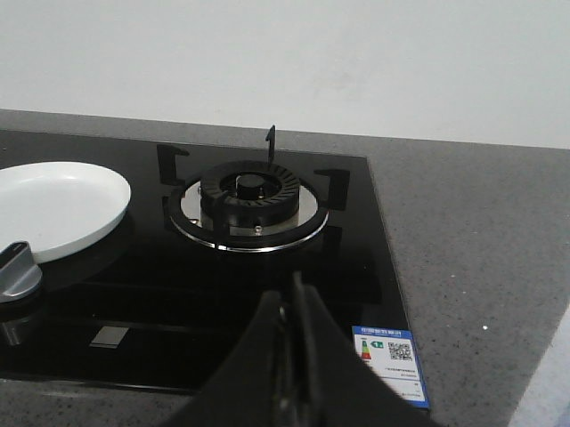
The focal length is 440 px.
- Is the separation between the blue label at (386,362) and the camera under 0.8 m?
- yes
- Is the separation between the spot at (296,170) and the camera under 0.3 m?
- no
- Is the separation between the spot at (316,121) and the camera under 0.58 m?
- no
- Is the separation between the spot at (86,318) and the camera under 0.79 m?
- yes
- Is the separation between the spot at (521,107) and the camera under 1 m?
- yes
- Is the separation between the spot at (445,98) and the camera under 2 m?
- yes
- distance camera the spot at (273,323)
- roughly 0.092 m
